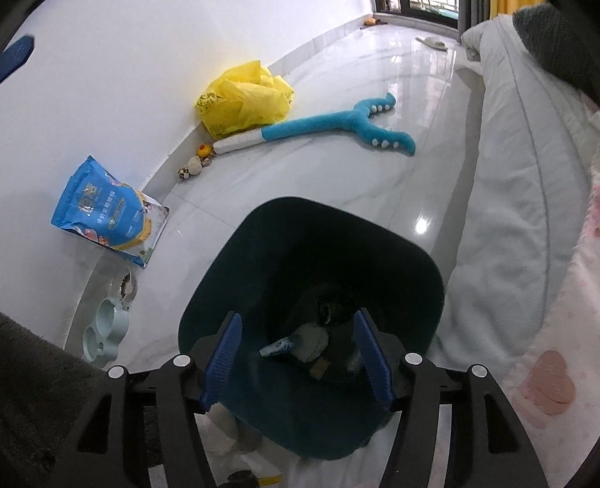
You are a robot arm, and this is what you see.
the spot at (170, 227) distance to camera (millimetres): 674
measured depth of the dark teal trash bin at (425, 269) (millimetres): 194
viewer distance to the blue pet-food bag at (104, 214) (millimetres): 485
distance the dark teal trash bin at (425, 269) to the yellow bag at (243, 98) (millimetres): 700
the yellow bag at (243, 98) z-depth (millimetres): 623
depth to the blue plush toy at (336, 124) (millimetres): 647
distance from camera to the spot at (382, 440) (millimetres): 127
